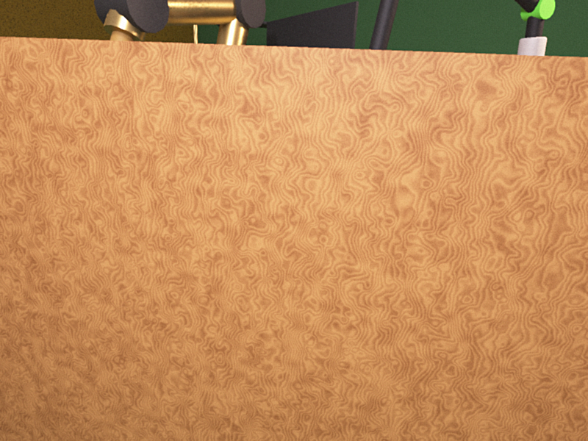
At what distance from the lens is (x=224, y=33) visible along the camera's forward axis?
1.125 meters

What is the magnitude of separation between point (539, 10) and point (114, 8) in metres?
1.031

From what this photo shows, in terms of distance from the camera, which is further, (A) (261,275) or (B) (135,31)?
(B) (135,31)

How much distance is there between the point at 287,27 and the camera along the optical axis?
4.651 ft

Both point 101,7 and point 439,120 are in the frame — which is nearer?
point 439,120

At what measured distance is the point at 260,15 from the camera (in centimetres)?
115.3

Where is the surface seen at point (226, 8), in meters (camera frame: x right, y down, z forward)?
(-0.180, -0.567, 1.068)

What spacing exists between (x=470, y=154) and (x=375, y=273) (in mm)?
121

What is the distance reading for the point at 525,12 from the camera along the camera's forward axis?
1059 mm

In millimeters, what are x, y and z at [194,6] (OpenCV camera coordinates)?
(-245, -526, 984)

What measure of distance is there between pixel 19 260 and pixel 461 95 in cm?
45.8

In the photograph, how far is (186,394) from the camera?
43.6 cm

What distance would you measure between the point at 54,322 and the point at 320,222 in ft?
1.078

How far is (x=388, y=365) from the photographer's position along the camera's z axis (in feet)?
1.211

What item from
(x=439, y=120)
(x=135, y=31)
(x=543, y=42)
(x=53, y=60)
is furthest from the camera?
(x=543, y=42)

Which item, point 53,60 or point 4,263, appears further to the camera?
point 4,263

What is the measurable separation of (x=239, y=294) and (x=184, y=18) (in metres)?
0.853

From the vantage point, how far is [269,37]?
5.094 ft

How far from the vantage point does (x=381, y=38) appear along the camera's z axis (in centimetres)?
90.1

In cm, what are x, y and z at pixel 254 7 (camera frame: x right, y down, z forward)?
(-11.1, -60.0, 112.7)

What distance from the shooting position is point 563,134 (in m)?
0.280

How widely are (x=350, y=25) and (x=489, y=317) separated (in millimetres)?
991

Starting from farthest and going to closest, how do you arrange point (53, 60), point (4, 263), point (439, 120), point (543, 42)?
point (543, 42), point (4, 263), point (53, 60), point (439, 120)
